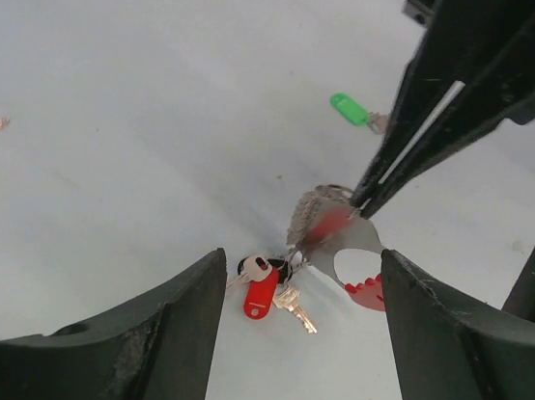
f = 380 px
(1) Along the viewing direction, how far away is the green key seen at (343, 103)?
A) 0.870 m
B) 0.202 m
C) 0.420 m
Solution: C
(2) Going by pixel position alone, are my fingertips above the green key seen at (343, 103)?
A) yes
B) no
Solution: B
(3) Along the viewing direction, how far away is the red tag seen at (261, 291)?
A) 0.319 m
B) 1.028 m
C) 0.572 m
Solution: A
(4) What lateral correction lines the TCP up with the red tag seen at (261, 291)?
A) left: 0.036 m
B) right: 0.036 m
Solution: A
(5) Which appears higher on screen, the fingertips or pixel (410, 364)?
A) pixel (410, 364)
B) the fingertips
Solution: B
